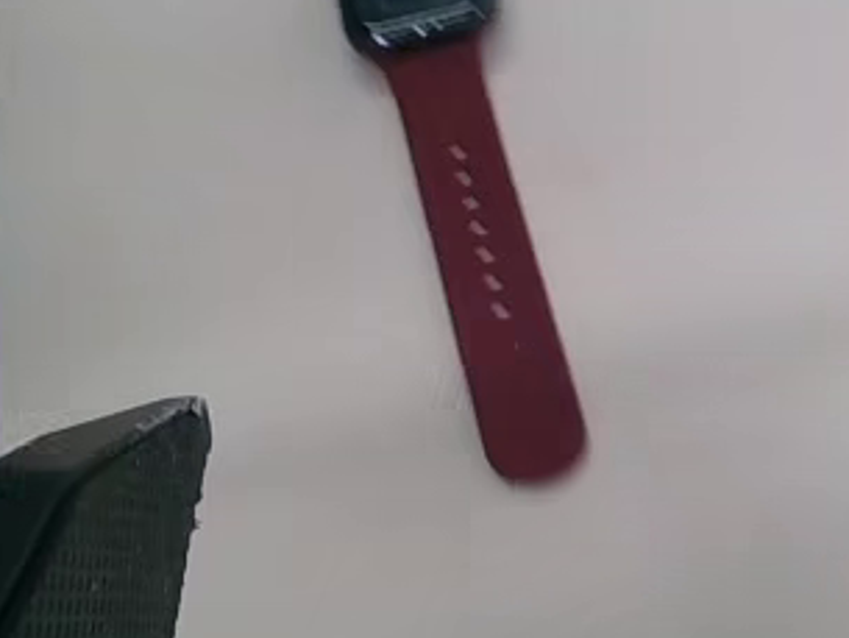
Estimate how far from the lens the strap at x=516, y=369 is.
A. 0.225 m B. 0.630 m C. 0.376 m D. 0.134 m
A.
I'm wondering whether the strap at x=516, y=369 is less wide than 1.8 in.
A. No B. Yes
B.
